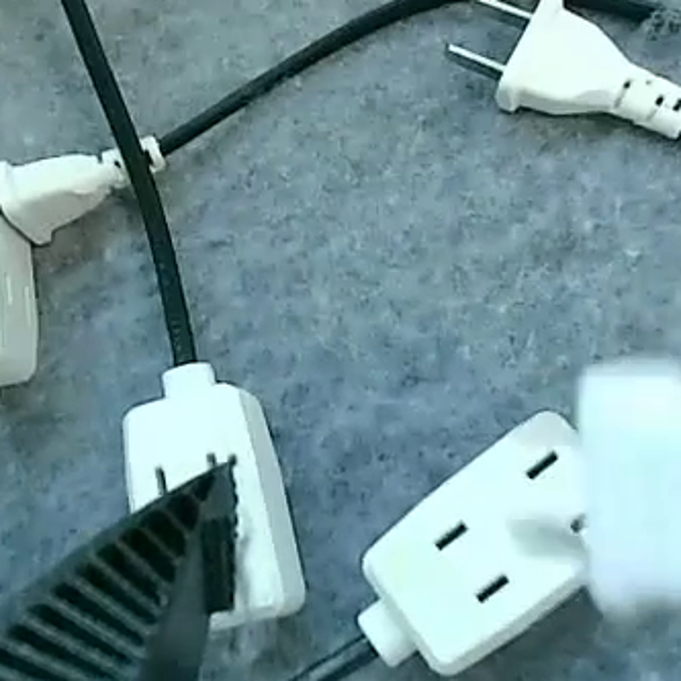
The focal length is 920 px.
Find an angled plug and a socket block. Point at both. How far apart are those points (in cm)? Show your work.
Angled plug: at (62, 185), depth ≈ 23.0 cm
Socket block: at (481, 571), depth ≈ 18.0 cm
Gap in the image plane ≈ 12.6 cm
Depth gap = 23.0 - 18.0 = 5.0 cm
Straight-line distance = sqrt(gap in the image plane^2 + depth gap^2) = sqrt(12.6^2 + 5.0^2) = 13.6 cm
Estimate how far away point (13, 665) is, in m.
0.093
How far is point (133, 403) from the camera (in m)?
0.240
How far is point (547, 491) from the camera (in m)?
0.181
